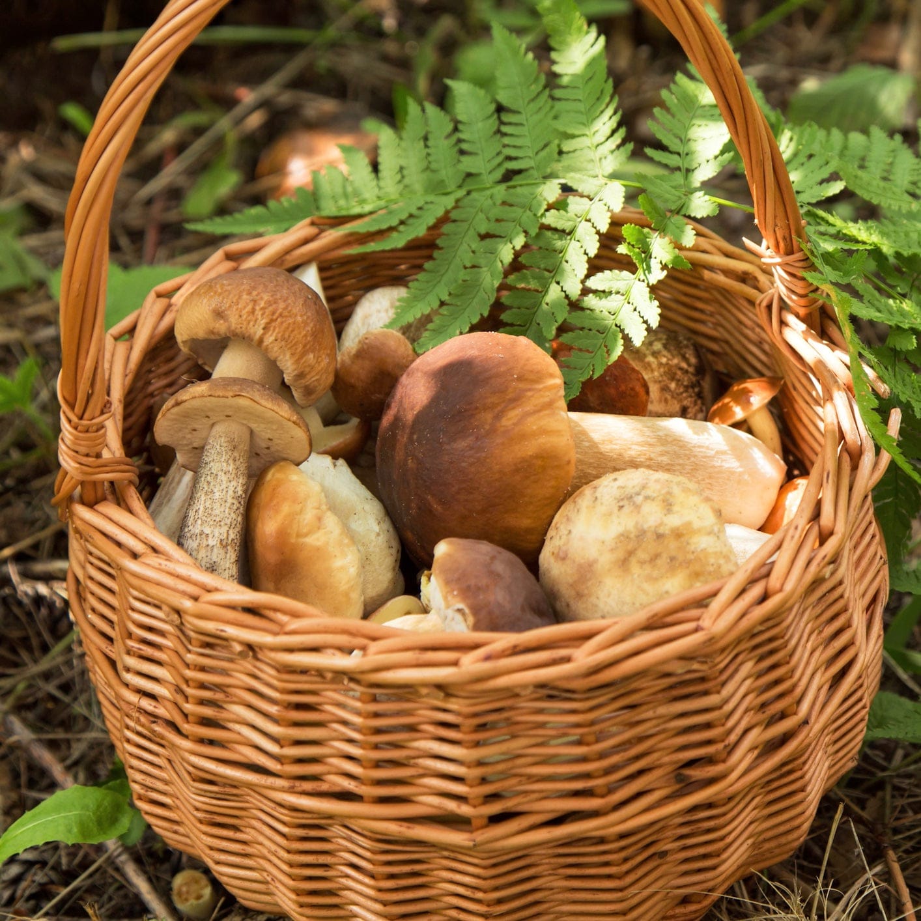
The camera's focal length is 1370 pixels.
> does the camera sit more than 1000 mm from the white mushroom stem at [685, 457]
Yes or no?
No.
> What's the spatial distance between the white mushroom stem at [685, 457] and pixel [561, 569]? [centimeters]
9.0 cm.
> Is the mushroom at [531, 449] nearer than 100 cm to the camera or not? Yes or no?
Yes.
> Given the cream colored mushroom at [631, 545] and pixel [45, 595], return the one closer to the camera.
The cream colored mushroom at [631, 545].
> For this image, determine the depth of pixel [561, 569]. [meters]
0.481 m.
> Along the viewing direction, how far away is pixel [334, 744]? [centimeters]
43.6 cm.
